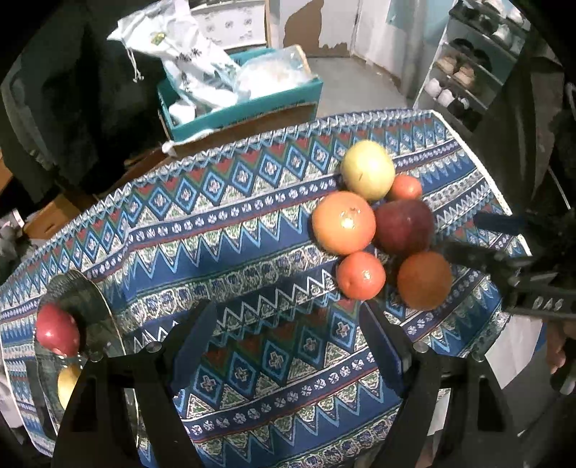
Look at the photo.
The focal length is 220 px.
1. How much distance separates the camera from the red apple located at (405, 223)? Answer in m.
0.197m
2. Can you estimate how wide the small reddish-orange fruit located at (360, 275) actually is? Answer in m.
0.046m
3. Between the red apple located at (405, 223) and the small reddish-orange fruit located at (360, 275), how far is it? Answer in m.
0.071m
4. Which is the far one, the teal box or the small reddish-orange fruit located at (360, 275)?
the teal box
